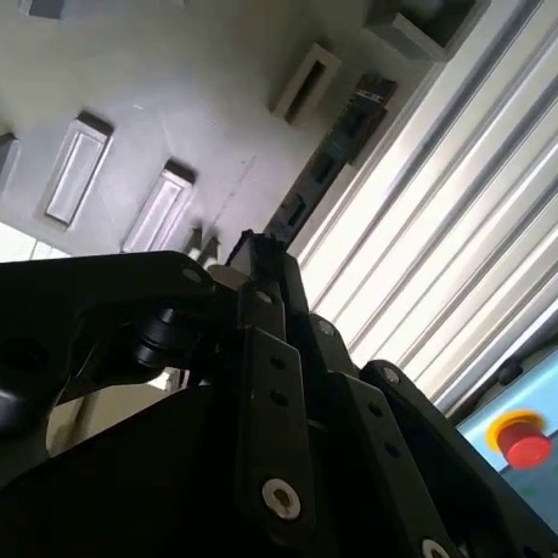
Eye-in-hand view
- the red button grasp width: 2.6 cm
